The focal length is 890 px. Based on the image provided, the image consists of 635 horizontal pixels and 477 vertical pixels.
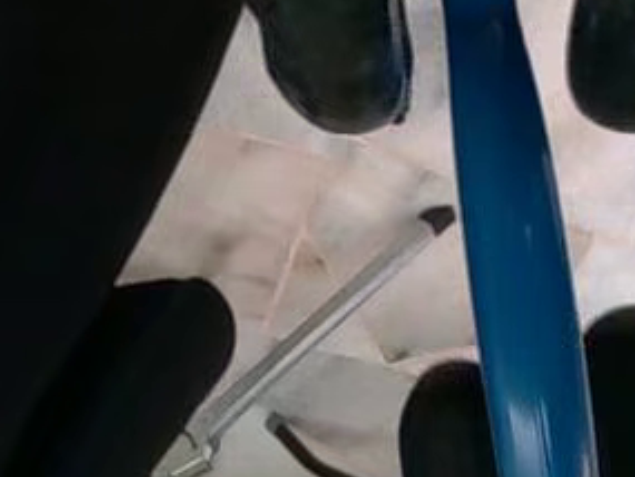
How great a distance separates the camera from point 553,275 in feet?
0.28

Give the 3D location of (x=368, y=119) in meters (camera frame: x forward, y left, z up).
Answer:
(0.099, -0.006, 0.013)

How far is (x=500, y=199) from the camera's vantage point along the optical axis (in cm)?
8.6

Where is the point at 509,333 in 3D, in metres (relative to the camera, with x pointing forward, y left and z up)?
(0.086, -0.019, -0.009)

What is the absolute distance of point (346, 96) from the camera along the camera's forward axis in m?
0.09

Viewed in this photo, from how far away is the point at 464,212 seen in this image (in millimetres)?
89

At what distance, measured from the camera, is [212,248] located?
998 mm

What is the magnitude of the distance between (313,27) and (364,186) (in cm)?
83.2

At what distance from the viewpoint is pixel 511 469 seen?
0.09 metres

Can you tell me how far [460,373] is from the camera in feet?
0.40

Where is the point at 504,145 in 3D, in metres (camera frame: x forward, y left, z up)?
(0.086, -0.018, 0.009)

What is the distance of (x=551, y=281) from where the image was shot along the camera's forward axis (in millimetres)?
85

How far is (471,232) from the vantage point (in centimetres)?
8.8
